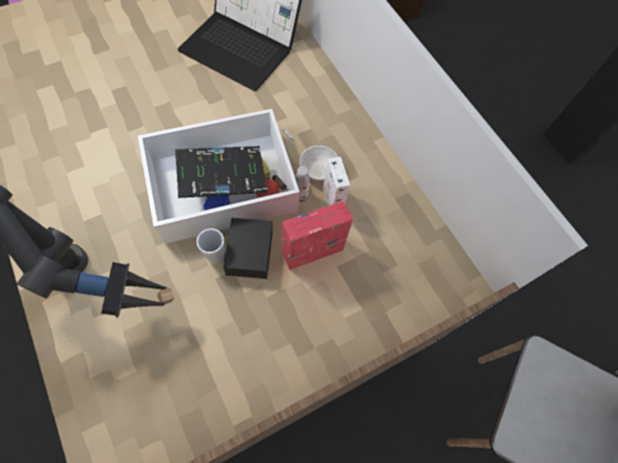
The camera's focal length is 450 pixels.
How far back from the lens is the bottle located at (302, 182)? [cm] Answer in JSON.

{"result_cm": 128}

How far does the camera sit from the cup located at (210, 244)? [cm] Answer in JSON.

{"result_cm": 126}

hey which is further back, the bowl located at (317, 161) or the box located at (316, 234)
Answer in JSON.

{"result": "bowl"}

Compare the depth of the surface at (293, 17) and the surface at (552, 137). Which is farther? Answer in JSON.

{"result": "surface at (552, 137)"}

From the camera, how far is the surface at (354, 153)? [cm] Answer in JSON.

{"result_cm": 146}

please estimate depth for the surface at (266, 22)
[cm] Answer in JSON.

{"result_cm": 160}

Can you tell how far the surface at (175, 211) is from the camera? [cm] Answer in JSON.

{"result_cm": 134}

